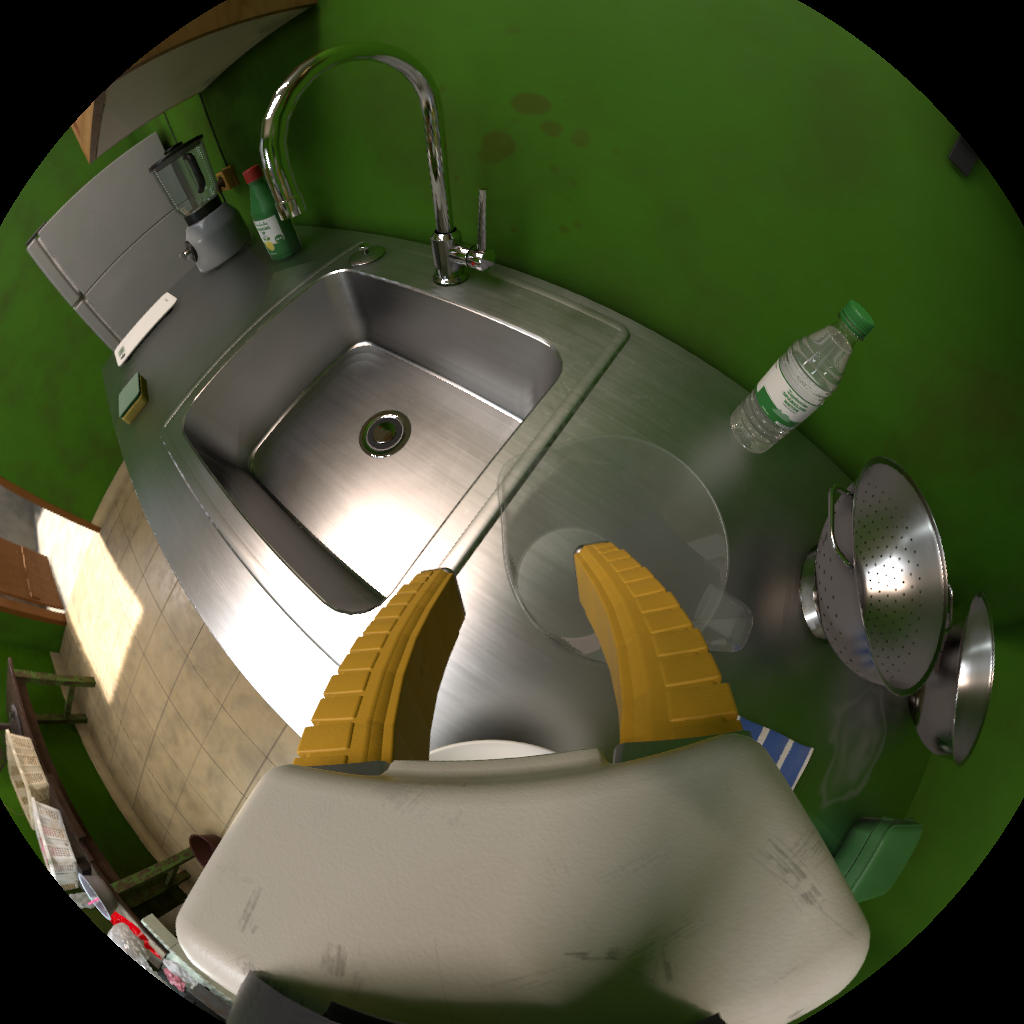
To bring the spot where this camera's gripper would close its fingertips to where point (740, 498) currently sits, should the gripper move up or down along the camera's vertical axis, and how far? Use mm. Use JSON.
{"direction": "up", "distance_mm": 50}

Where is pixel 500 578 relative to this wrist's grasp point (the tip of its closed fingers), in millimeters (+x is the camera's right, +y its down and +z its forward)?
(-13, 22, 136)

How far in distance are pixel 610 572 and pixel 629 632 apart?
0.039m

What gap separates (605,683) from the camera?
0.272 metres

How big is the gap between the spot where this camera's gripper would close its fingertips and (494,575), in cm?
13.9

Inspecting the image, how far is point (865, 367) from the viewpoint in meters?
0.234

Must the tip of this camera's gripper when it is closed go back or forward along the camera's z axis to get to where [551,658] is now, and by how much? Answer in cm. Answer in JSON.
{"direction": "forward", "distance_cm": 11.4}

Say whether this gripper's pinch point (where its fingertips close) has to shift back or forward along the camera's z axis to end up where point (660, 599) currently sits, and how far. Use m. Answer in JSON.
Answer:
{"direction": "back", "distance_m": 0.067}

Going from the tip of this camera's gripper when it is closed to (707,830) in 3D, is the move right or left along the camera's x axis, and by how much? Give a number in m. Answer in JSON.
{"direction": "right", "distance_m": 0.019}

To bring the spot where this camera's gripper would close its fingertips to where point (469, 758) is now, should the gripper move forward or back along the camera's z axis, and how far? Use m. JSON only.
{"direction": "forward", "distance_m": 0.043}

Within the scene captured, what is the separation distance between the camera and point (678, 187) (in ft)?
0.739

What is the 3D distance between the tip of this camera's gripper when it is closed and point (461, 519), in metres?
0.160

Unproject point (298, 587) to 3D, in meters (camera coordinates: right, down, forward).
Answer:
(-0.203, 0.072, 0.289)

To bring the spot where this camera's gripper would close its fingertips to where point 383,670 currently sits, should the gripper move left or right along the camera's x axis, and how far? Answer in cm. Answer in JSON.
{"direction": "left", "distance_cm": 3.9}

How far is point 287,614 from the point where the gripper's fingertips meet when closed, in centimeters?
25.2

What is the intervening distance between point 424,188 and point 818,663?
0.837 meters

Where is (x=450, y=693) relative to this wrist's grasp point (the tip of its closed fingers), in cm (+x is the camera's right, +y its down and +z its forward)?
(-5.4, 11.7, 10.2)

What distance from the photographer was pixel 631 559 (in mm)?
131

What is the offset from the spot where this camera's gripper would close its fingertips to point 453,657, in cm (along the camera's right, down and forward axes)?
(-5.2, 8.7, 11.3)

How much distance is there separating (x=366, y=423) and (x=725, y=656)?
595 mm
